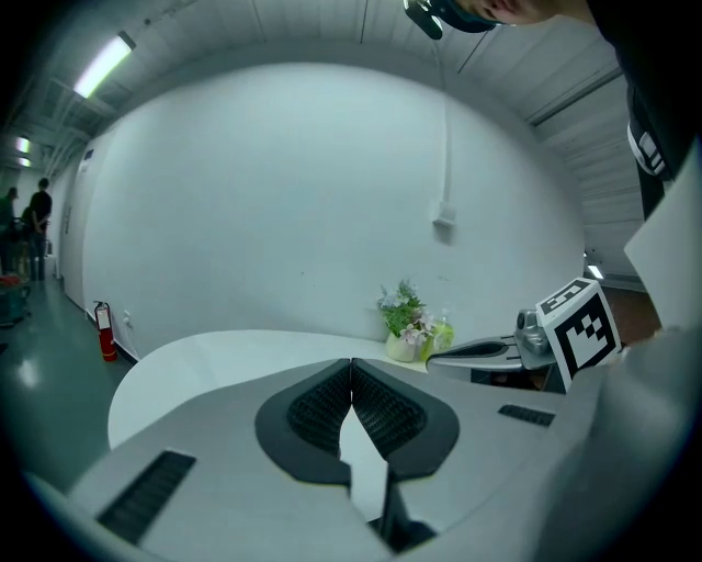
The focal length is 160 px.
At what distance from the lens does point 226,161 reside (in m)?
0.59

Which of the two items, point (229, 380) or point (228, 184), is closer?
point (229, 380)

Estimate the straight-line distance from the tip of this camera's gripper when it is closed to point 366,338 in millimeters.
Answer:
610

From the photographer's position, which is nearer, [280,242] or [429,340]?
[429,340]

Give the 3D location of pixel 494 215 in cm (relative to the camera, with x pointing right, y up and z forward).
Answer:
(74.7, 31.7, 67.7)

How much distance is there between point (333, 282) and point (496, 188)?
99.7 centimetres

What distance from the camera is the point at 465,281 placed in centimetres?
69.0

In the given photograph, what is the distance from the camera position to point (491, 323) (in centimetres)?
71.6

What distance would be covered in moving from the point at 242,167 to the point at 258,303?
620mm

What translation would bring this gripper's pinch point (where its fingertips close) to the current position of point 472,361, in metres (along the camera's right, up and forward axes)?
(0.117, -0.034, 0.027)

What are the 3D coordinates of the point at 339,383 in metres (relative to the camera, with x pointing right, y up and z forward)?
(-0.006, -0.061, 0.085)

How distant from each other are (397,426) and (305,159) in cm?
82.3

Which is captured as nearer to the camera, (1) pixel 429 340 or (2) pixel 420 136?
(1) pixel 429 340

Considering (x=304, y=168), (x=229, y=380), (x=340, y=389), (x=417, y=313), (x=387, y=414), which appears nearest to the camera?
(x=387, y=414)

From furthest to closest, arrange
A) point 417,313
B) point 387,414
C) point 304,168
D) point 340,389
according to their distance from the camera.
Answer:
point 304,168, point 417,313, point 340,389, point 387,414

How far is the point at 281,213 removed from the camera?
625 mm

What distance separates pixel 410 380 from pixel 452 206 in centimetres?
76.7

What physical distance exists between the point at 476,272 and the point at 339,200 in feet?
2.35

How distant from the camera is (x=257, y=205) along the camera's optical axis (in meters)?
0.62

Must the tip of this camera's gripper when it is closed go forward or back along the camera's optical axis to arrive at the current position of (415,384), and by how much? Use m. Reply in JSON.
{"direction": "back", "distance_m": 0.042}

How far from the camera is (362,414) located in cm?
8.5

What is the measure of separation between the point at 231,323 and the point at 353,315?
1.796ft

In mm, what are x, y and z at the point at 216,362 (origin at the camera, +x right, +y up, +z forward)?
(-328, -212, 316)

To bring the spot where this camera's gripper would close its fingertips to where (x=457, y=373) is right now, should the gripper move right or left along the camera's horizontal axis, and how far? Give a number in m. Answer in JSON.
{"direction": "right", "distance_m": 0.104}

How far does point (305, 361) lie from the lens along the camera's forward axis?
0.44 metres

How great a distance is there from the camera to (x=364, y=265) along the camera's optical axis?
0.66 metres

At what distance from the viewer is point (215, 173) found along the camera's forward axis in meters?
0.59
